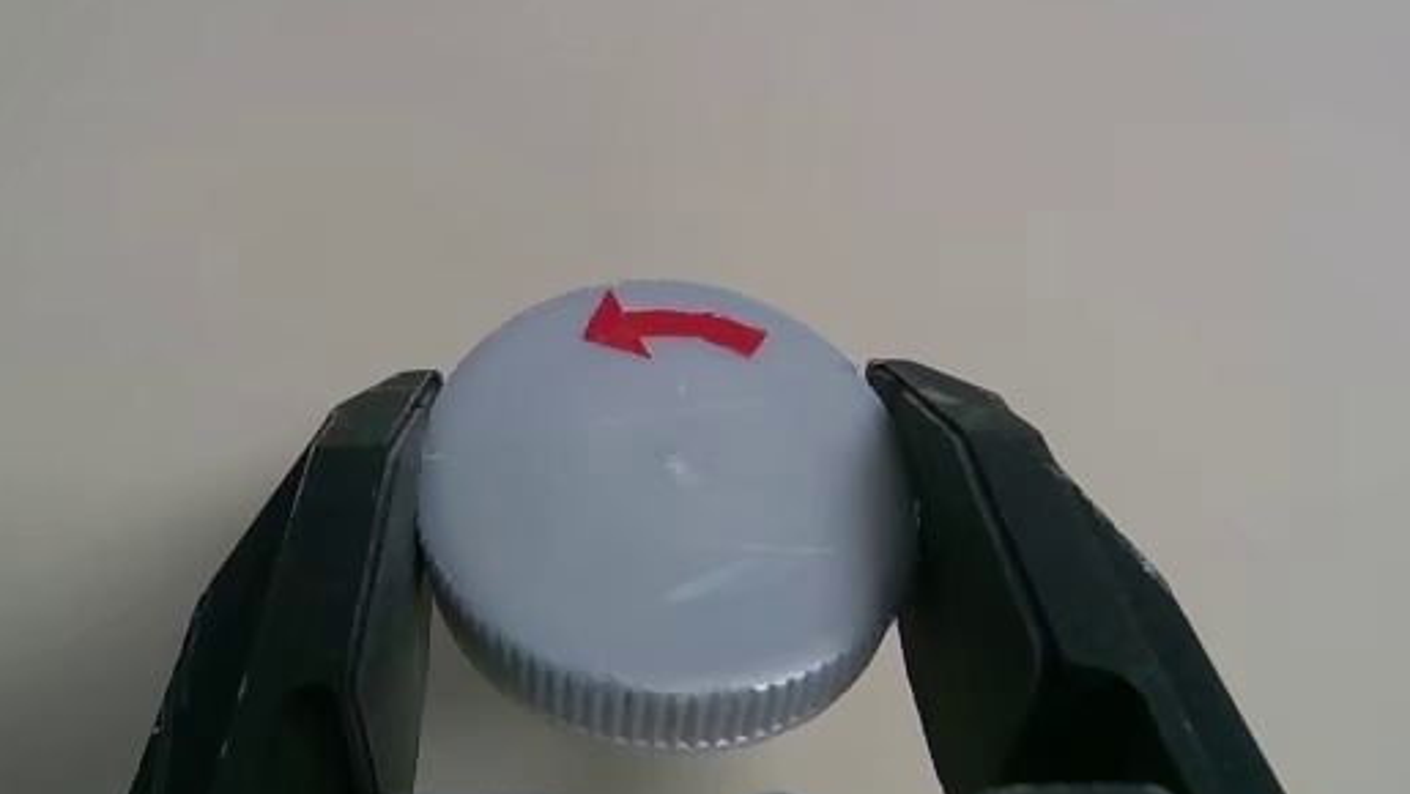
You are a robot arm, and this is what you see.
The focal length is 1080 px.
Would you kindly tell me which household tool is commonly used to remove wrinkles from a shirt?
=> An iron
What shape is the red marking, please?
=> It is a curved arrow pointing to the left.
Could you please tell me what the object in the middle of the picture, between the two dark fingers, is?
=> A ridged plastic cap
How wide do my fingers need to spread to hold the grey cap located at (661, 535) in centimeters?
=> 4.8
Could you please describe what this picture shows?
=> A pale grey-white plastic cap with a ridged edge and a red curved arrow on top sits between two dark gripper fingers against a plain beige background.
